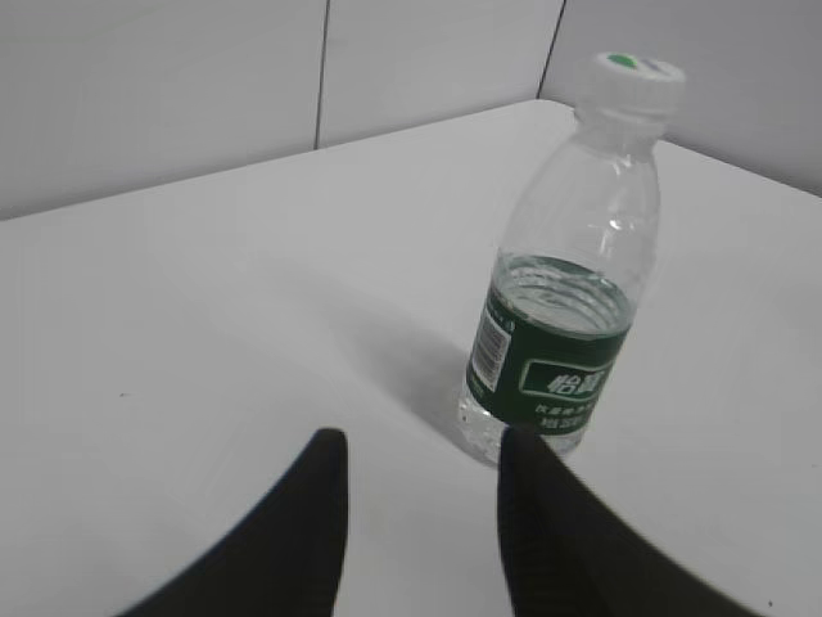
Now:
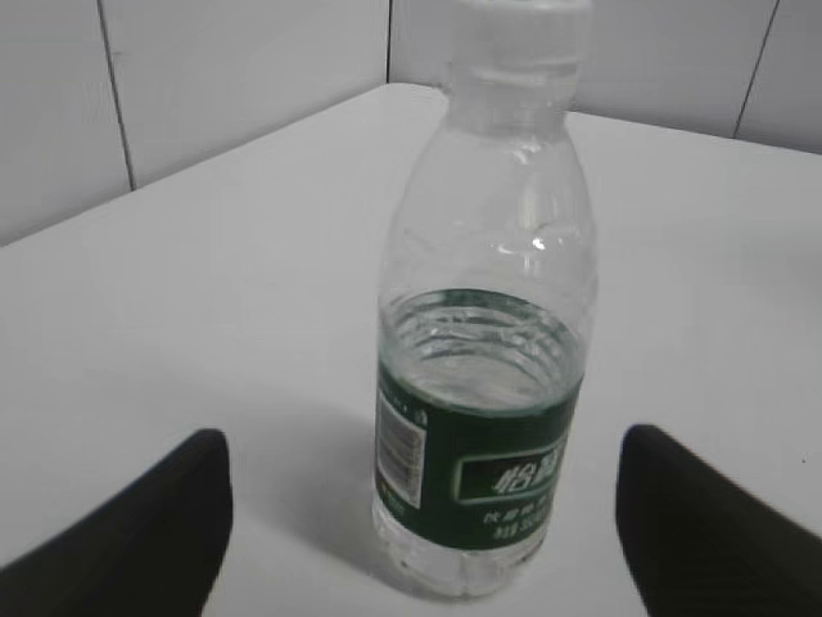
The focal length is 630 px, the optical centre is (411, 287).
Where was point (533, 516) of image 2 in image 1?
[572, 419]
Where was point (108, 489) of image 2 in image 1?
[282, 344]
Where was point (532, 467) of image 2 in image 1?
[577, 379]
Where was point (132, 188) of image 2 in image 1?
[316, 147]
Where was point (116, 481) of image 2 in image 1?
[288, 341]
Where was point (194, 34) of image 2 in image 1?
[390, 32]
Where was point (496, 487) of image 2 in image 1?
[549, 386]
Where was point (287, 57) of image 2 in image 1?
[457, 61]
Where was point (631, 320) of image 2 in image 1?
[699, 334]
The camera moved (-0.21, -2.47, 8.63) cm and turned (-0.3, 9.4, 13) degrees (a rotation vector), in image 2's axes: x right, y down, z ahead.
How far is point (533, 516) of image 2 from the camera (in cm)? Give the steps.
Match in image 1: (572, 419)
Lens distortion: small
Corrected for the turn = (572, 419) rotated by (0.3, -9.4, -13) degrees = (490, 385)
Shift in y = 385 - 516 = -131 px
Pixels from centre = 385 - 287 = 98 px
Depth = (focal length · move down - pixels from centre · move ahead) / shift = (630 · (-2.47) - 98 · 8.63) / (-131) = (-1556.1 - 845.74) / (-131) = -2401.84 / (-131) = 18.3 cm
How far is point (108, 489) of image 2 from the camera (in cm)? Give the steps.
Match in image 1: (282, 344)
Lens distortion: small
Corrected for the turn = (282, 344) rotated by (0.3, -9.4, -13) degrees = (187, 384)
Shift in y = 384 - 489 = -105 px
Pixels from centre = 384 - 287 = 97 px
Depth = (focal length · move down - pixels from centre · move ahead) / shift = (630 · (-2.47) - 97 · 8.63) / (-105) = (-1556.1 - 837.11) / (-105) = -2393.21 / (-105) = 22.8 cm
